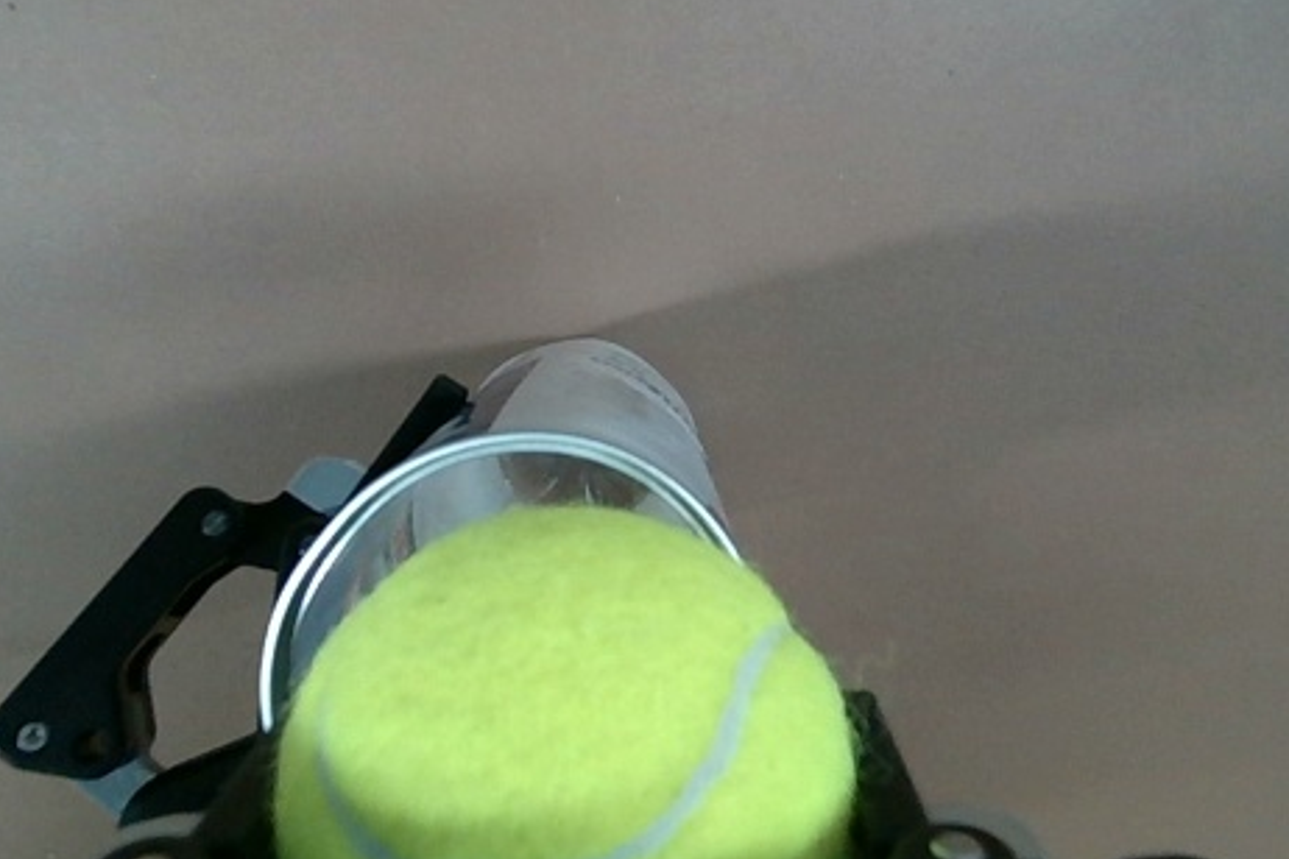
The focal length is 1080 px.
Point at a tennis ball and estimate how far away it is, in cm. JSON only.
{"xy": [564, 765], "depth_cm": 10.5}
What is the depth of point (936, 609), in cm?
38.7
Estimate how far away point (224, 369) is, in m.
0.36
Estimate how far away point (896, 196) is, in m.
0.35
